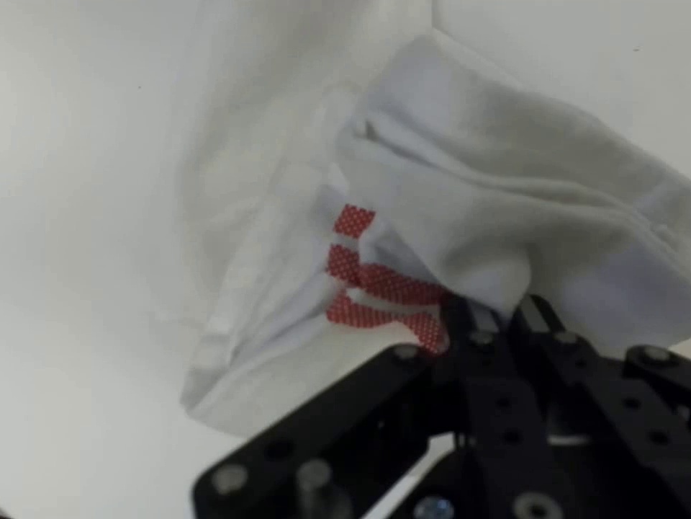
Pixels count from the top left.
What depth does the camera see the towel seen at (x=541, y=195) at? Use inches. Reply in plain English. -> In this image, the depth of the towel seen at (x=541, y=195) is roughly 6.0 inches.
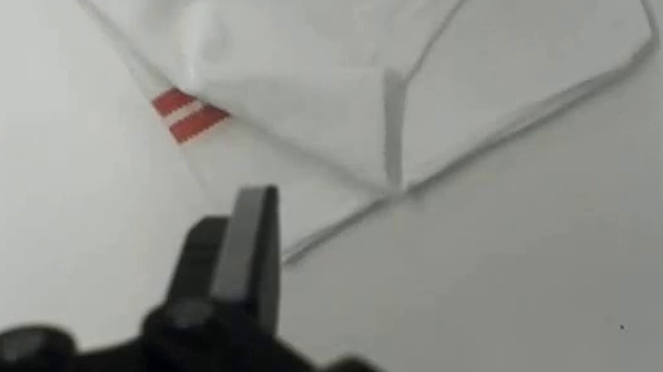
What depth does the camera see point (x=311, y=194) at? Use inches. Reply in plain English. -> In this image, the depth of point (x=311, y=194) is roughly 17.3 inches.
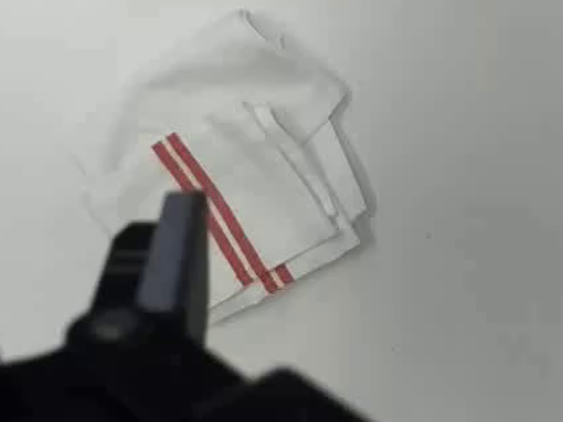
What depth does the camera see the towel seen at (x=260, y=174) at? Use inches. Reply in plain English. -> In this image, the depth of the towel seen at (x=260, y=174) is roughly 31.3 inches.
